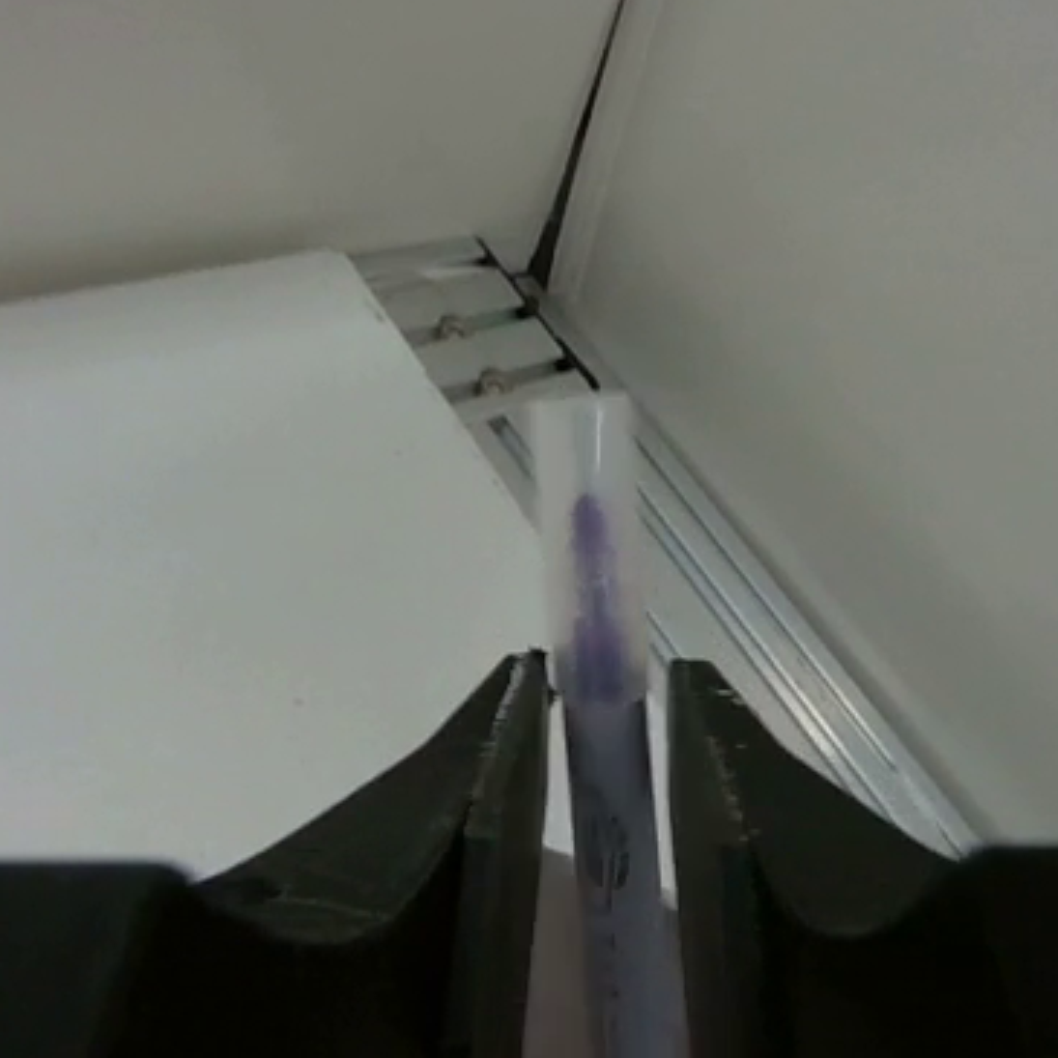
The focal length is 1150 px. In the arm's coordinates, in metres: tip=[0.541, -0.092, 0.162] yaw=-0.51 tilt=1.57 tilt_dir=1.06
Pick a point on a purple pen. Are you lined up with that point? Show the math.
Purple pen: at (598, 560)
Where the gripper would land if lowered vertically: (602, 682)
Offset right in the image ~ -0.004 m
Offset up in the image ~ 0.010 m
Image right, in the arm's axes = (cos(yaw), sin(yaw)) = (cos(-0.51), sin(-0.51)) = (0.873, -0.488)
Image up, in the arm's axes = (-sin(yaw), cos(yaw)) = (0.488, 0.873)
Move = offset right * image right + offset up * image up = -0.004 * (0.873, -0.488) + 0.010 * (0.488, 0.873) = (0.001, 0.011) m
Target = tip + move = (0.541, -0.092) + (0.001, 0.011) = (0.542, -0.081) m
Distance to move = sqrt(0.001**2 + 0.011**2) = 0.011 m
Lined up (within 0.02 m)? 0.011 < 0.02, so yes
